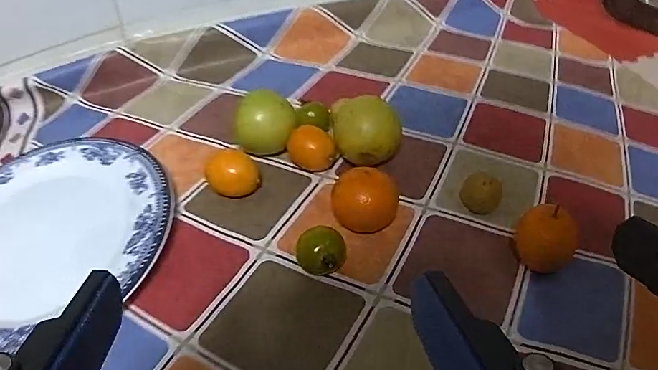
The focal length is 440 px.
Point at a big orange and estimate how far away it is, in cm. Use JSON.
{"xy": [364, 197], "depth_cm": 25.1}
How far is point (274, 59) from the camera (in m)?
0.471
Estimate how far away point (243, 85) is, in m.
0.432
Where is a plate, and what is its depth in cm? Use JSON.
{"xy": [65, 210], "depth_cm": 31.2}
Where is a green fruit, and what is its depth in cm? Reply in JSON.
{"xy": [264, 116], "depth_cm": 31.6}
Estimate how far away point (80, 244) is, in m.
0.283
